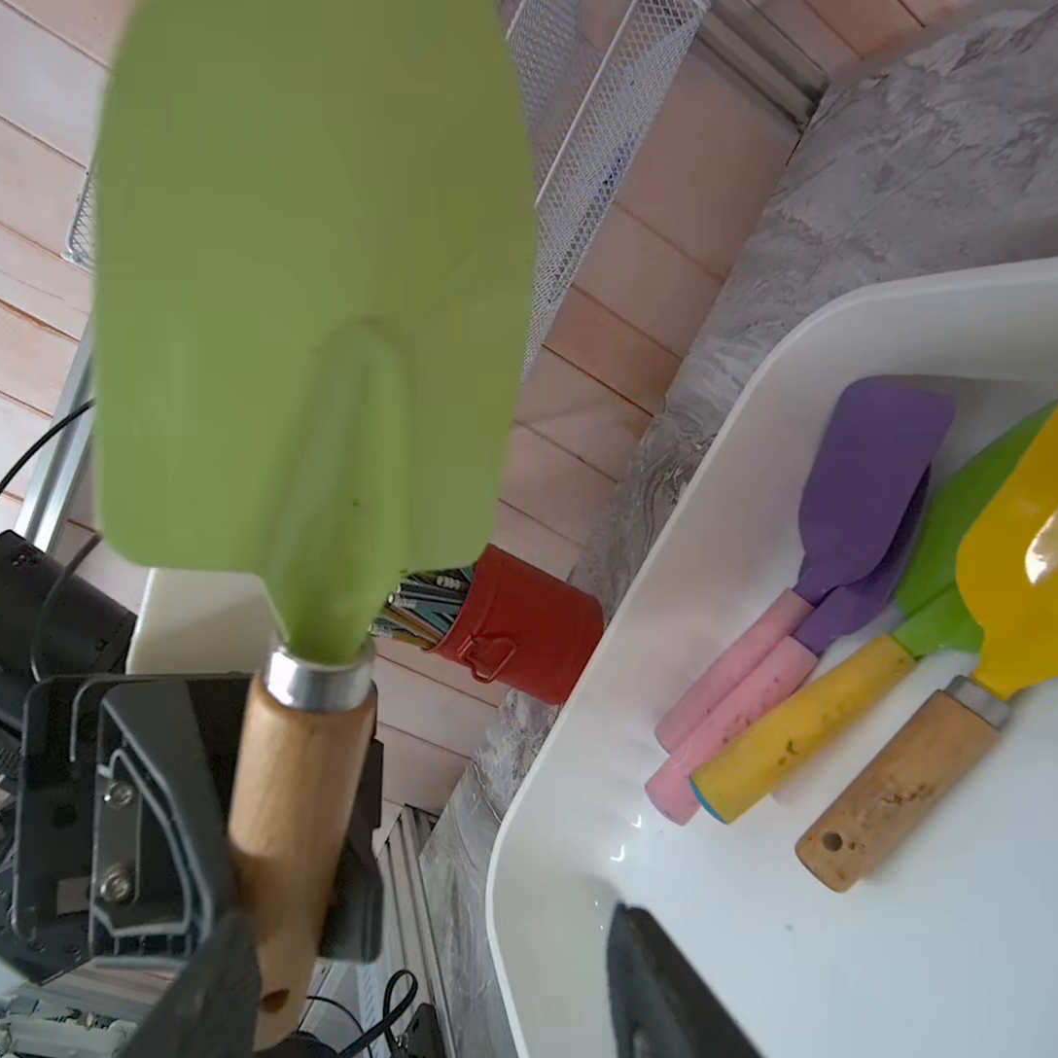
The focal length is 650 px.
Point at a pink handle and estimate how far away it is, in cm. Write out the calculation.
Location: (785, 614)
Opposite edges: (660, 742), (800, 598)
Span in pixels = sqrt((800 - 660)**2 + (742 - 598)**2) = 201 px
Physical span ~ 9.6 cm
Distance from the camera = focal length * physical span / span in pixels = 650 * 9.6 / 201 = 31.0 cm
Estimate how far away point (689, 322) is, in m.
0.582
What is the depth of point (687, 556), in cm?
34.2
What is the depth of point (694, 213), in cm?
55.6
